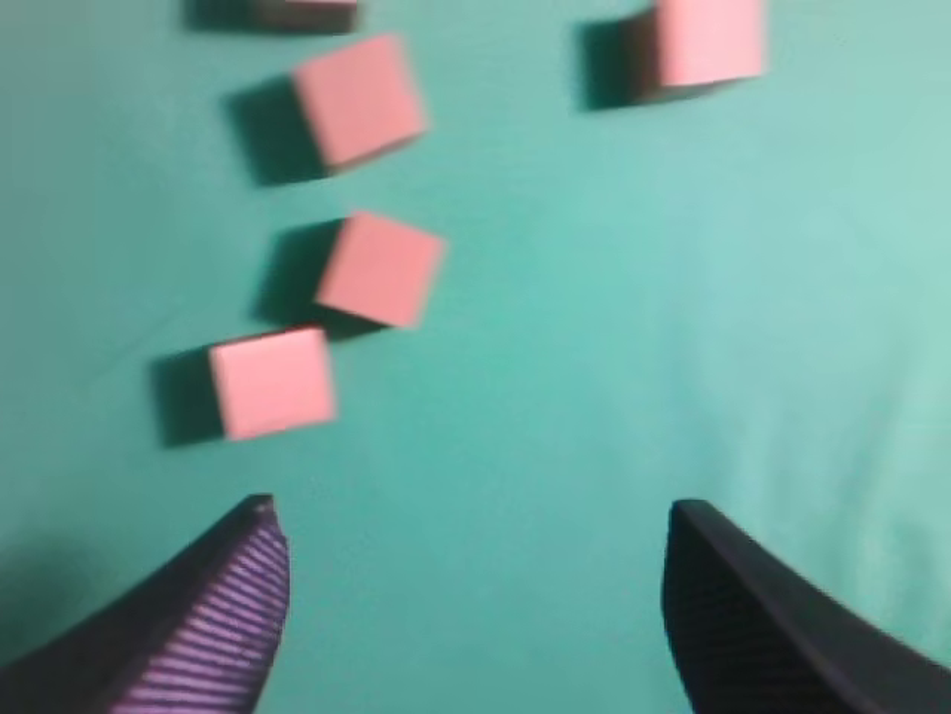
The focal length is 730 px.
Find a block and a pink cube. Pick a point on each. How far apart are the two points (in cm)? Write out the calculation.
Block: at (361, 103), depth: about 22.5 cm
Pink cube: at (272, 378), depth: about 23.2 cm
Difference in the image plane: about 9.0 cm
Depth difference = 23.2 - 22.5 = 0.7 cm
Straight-line distance = sqrt(difference in the image plane^2 + depth difference^2) = sqrt(9.0^2 + 0.7^2) = 9.0 cm
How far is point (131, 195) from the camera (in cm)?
24.1
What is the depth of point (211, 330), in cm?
25.1
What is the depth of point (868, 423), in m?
0.31
